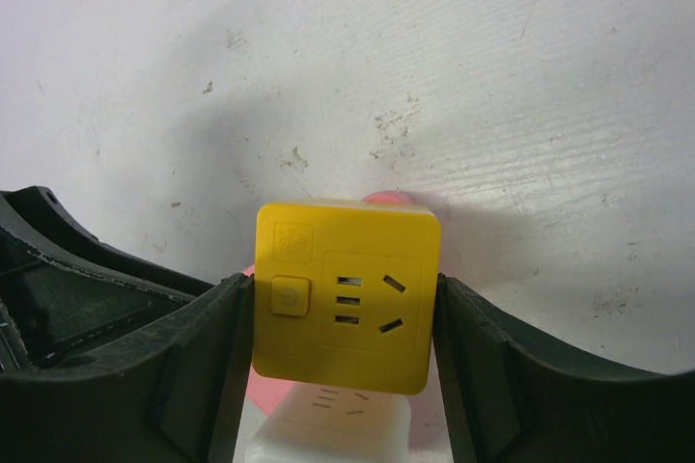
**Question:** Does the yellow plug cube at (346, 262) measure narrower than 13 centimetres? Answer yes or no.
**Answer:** Yes

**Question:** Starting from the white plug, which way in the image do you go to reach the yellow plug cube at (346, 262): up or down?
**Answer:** up

